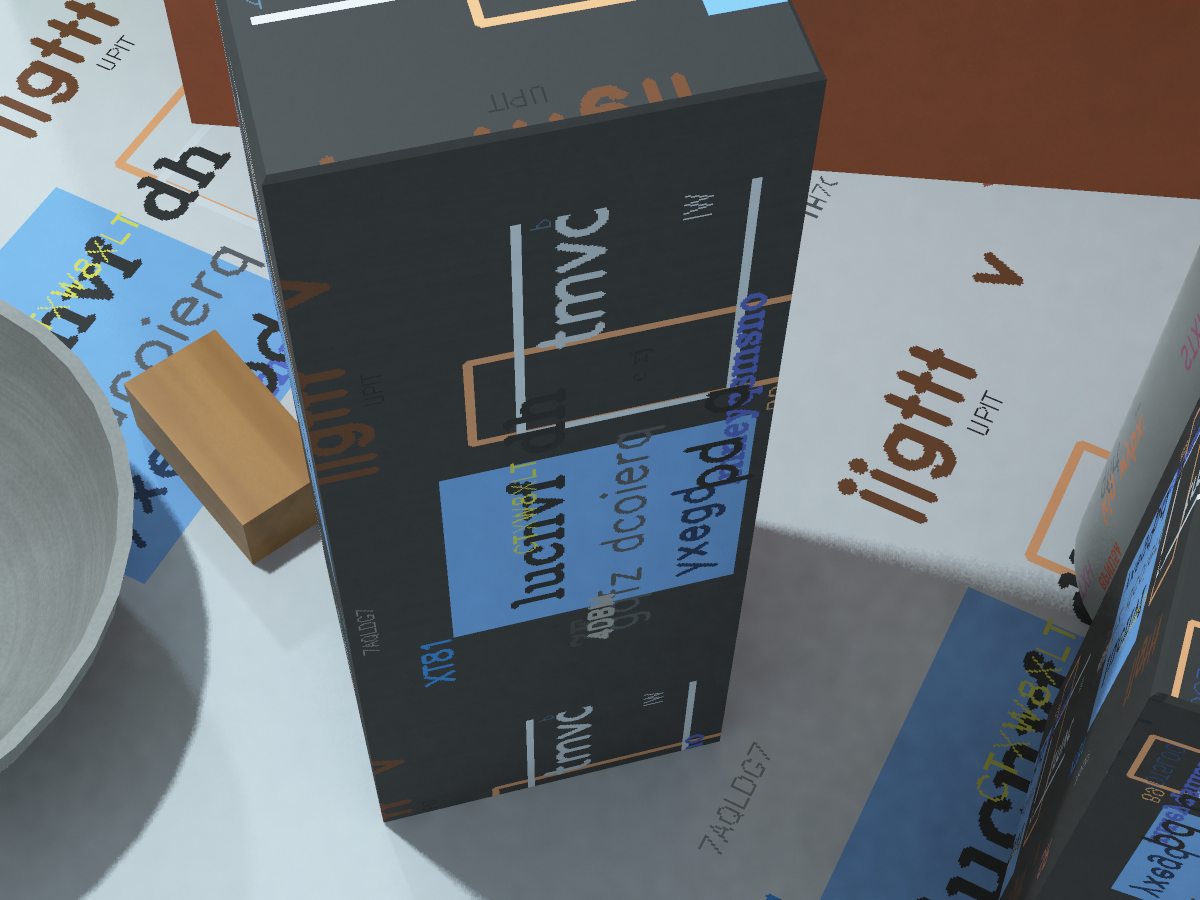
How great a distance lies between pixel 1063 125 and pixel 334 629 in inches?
8.20

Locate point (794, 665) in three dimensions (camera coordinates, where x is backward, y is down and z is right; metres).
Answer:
(-0.409, 0.045, 0.041)

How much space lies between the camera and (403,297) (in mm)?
253

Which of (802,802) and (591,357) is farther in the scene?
(802,802)

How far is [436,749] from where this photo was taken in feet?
1.203

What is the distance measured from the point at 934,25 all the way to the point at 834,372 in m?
0.081

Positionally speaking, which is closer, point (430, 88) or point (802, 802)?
point (430, 88)

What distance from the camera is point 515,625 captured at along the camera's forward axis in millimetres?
334

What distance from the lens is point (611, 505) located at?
310 millimetres

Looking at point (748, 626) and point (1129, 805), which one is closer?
point (1129, 805)

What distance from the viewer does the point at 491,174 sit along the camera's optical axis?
238mm

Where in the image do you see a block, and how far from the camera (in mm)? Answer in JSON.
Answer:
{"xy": [227, 443], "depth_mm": 418}

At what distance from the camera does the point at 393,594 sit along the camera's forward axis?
31.5cm

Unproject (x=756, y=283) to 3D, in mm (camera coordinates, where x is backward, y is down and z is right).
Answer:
(-271, -23, 22)

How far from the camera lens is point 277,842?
0.386m

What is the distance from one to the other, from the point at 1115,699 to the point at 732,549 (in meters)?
0.071

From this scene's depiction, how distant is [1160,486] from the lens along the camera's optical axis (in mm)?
325

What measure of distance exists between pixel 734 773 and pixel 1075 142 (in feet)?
0.588
